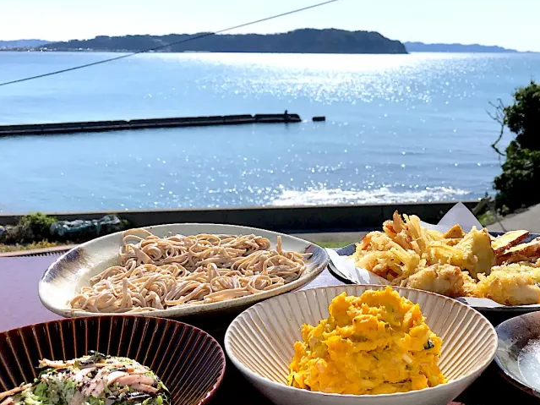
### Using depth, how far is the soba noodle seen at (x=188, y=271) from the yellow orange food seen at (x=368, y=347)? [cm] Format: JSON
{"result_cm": 26.1}

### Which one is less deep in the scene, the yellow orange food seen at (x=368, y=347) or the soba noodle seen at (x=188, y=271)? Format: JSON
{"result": "yellow orange food"}

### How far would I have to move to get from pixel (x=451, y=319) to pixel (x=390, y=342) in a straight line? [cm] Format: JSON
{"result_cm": 7.2}

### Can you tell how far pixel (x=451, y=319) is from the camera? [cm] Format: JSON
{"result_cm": 51.4}

